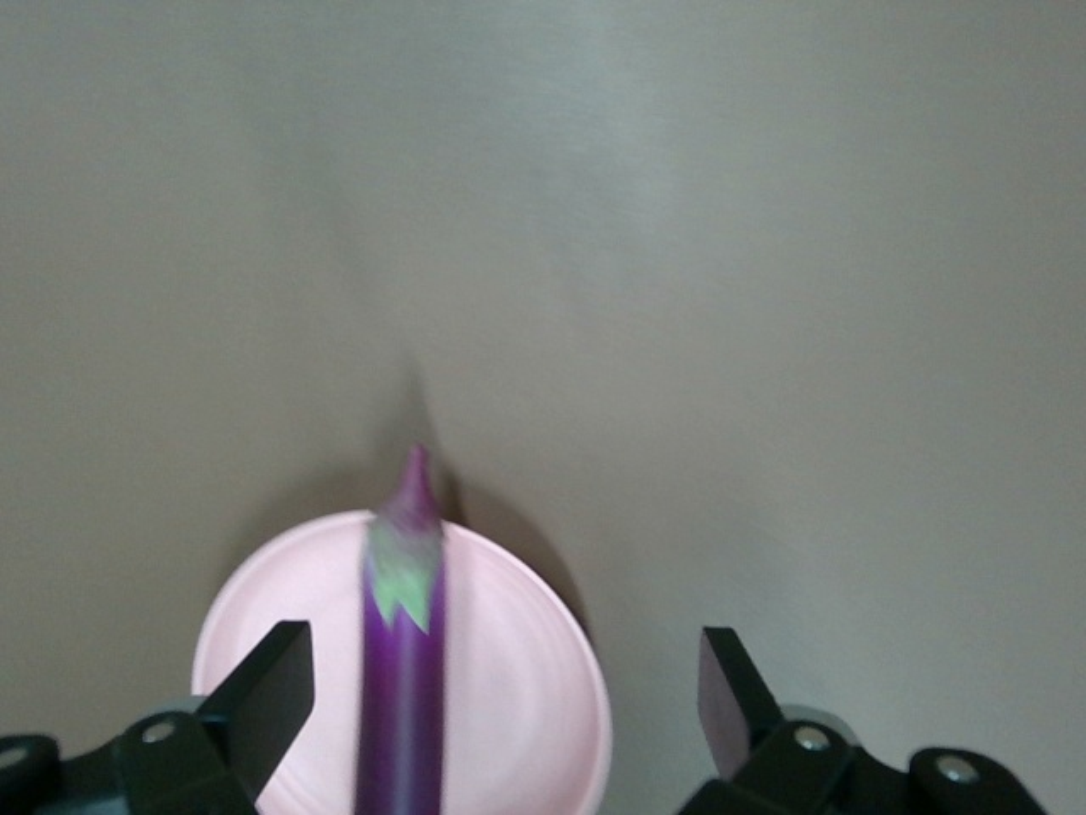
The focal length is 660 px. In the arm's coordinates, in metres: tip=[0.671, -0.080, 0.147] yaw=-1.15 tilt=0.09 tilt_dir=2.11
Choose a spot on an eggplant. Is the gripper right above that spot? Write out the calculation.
Eggplant: pixel (404, 680)
Going straight down, the gripper lands at: (553, 516)
Offset right in the picture ≈ -0.055 m
Offset up in the picture ≈ -0.052 m
Picture right, in the arm's axes = (cos(yaw), sin(yaw)) = (cos(-1.15), sin(-1.15)) = (0.408, -0.913)
Picture up, in the arm's axes = (-sin(yaw), cos(yaw)) = (0.913, 0.408)
Move = offset right * picture right + offset up * picture up = -0.055 * (0.408, -0.913) + (-0.052) * (0.913, 0.408) = (-0.070, 0.029) m
Goal = tip + move = (0.671, -0.080) + (-0.070, 0.029) = (0.601, -0.051) m
Length of the move = sqrt((-0.070)^2 + 0.029^2) = 0.076 m
Lined up (within 0.02 m)? 0.076 >= 0.02, so no
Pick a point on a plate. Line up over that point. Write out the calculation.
Plate: pixel (526, 712)
Going straight down, the gripper lands at: (553, 516)
Offset right in the picture ≈ -0.013 m
Offset up in the picture ≈ -0.093 m
Picture right, in the arm's axes = (cos(yaw), sin(yaw)) = (cos(-1.15), sin(-1.15)) = (0.408, -0.913)
Picture up, in the arm's axes = (-sin(yaw), cos(yaw)) = (0.913, 0.408)
Move = offset right * picture right + offset up * picture up = -0.013 * (0.408, -0.913) + (-0.093) * (0.913, 0.408) = (-0.090, -0.026) m
Goal = tip + move = (0.671, -0.080) + (-0.090, -0.026) = (0.581, -0.106) m
Length of the move = sqrt((-0.090)^2 + (-0.026)^2) = 0.094 m
Lined up before moving (within 0.02 m)? 0.094 >= 0.02, so no
